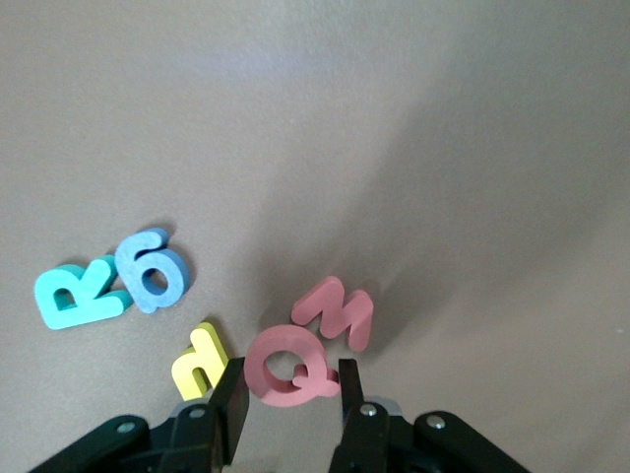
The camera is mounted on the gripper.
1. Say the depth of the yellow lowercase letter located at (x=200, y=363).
163 mm.
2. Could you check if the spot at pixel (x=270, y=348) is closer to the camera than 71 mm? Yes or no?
No.
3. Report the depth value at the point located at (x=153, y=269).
158 mm.
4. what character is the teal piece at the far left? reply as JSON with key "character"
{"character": "R"}
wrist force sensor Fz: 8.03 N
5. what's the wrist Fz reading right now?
8.03 N
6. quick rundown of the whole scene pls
A few brightly coloured chunky characters lie on a plain grey surface. Two black gripper fingers come in from the bottom edge, with one of the pink pieces between their tips. Soft shadows fall across the right side.
